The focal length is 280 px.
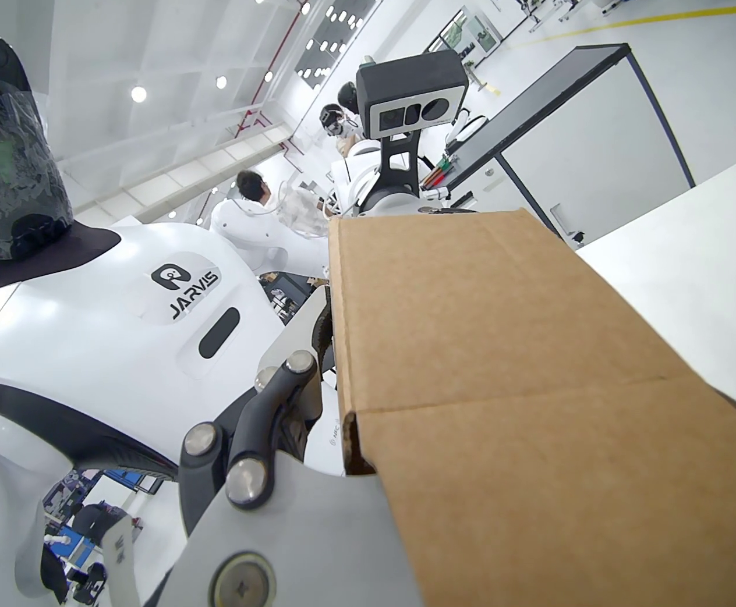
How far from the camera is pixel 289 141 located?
634.3 cm

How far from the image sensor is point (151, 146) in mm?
4335

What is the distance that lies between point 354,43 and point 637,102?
22.778 ft

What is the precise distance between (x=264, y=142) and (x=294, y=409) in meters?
7.56

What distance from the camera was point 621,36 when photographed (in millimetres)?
2665

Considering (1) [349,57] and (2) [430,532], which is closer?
(2) [430,532]

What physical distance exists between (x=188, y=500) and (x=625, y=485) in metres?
0.09

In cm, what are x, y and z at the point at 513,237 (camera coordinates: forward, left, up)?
(10.3, -5.3, 2.4)

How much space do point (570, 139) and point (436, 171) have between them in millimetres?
467

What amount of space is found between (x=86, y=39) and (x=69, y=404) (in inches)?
194.62

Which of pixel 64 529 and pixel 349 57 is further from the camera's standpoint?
pixel 349 57

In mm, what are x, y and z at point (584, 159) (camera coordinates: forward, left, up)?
(772, -616, 407)

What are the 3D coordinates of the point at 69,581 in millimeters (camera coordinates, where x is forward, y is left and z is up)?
(2866, 3665, -3456)

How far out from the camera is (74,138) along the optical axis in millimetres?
3239

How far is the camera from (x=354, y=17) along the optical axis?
17.214ft

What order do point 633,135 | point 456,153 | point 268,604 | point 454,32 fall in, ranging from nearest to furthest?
point 268,604, point 633,135, point 456,153, point 454,32

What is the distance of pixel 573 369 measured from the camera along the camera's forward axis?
0.07 m

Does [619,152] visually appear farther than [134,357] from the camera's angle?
Yes

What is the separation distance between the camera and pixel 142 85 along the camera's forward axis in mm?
3617

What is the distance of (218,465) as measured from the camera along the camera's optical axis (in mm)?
65

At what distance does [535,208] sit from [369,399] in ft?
3.39

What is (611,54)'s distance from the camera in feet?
2.00

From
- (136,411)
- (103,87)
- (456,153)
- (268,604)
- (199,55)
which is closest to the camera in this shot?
(268,604)
